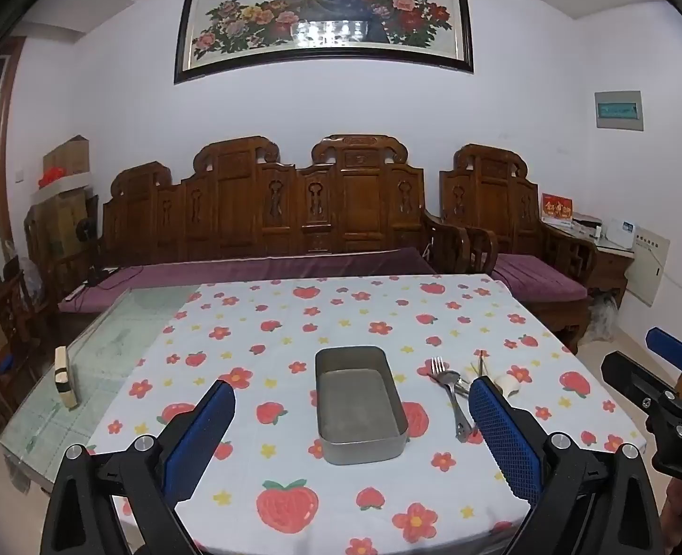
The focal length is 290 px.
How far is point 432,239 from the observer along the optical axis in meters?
1.365

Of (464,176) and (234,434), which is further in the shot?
(464,176)

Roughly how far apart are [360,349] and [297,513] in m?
0.306

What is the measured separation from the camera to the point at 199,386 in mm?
482

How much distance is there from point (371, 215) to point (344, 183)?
0.229 metres

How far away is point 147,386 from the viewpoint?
46.5 cm

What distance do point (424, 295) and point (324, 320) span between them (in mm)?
311

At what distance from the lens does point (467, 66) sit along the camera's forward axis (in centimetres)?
128.8

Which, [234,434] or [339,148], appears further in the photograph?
[339,148]

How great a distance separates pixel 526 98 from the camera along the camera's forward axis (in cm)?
134.2

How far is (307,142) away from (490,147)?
1.080m

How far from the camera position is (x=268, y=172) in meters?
1.503

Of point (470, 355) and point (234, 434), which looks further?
point (470, 355)

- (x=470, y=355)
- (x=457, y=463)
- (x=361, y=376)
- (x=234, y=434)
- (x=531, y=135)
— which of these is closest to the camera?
(x=457, y=463)

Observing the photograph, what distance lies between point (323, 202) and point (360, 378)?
1193 mm

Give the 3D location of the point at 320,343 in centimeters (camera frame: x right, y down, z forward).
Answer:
(-4.4, 14.2, 61.3)

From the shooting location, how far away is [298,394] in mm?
473

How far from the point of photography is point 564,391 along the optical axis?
1.359 feet

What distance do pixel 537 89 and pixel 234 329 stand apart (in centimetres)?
220.9

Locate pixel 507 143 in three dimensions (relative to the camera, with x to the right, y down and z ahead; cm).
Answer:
(102.5, -86.2, 146.2)

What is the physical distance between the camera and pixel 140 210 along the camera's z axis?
1.499 metres

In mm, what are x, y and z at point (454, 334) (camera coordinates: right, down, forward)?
(265, 130, 630)

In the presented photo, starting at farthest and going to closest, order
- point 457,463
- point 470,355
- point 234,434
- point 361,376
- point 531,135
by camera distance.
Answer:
point 531,135
point 470,355
point 361,376
point 234,434
point 457,463
